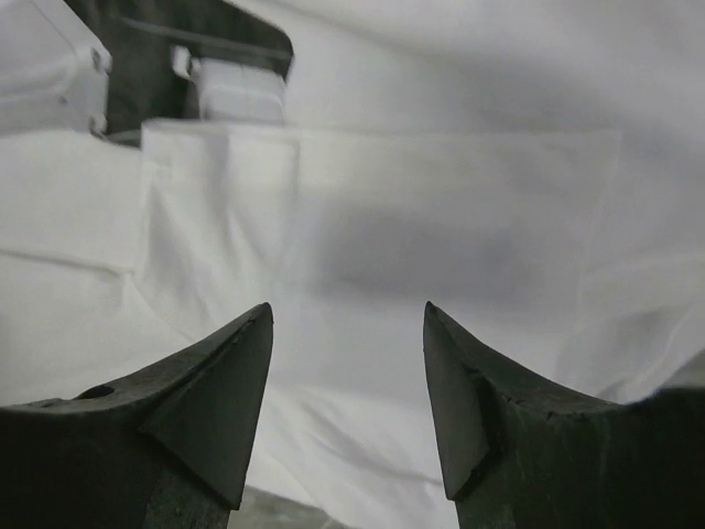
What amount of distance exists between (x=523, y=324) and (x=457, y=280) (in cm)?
4.1

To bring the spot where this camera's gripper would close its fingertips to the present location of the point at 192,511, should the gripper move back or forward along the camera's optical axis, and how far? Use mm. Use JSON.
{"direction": "back", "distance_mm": 68}

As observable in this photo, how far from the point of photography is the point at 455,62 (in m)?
0.153

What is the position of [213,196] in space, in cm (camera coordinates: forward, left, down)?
(17.0, 5.8, -2.6)

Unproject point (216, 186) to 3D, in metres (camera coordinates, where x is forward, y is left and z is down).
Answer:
(0.168, 0.057, -0.029)

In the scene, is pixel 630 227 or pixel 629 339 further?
pixel 629 339

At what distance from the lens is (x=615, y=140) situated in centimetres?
16.6

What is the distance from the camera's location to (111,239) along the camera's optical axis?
0.578 feet

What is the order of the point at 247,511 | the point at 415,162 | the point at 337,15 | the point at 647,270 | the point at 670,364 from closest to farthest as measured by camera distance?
the point at 337,15 → the point at 415,162 → the point at 647,270 → the point at 670,364 → the point at 247,511

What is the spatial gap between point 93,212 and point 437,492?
0.225 m

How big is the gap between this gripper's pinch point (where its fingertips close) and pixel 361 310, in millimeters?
45

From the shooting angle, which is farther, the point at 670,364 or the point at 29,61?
the point at 670,364

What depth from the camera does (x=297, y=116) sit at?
159mm

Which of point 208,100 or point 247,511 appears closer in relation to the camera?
point 208,100

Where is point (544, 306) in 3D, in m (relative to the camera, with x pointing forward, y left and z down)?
(0.197, -0.084, 0.020)

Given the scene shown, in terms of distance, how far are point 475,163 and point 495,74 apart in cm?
3.2

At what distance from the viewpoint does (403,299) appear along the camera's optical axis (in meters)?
0.193

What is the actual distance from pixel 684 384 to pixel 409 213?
6.81 inches

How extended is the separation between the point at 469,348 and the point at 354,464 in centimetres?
16.1

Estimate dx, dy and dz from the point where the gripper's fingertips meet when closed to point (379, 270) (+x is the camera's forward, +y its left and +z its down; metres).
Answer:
(0.037, -0.013, -0.015)

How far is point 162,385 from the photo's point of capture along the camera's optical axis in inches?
3.13

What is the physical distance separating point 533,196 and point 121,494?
0.165 meters

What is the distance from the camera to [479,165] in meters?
0.169

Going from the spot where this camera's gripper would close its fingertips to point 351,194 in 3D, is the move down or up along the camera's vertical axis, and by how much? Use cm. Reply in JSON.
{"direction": "up", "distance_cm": 4.5}

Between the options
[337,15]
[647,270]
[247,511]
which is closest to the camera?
[337,15]

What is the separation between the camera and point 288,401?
21.2 centimetres

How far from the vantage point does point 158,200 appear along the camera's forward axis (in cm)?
17.0
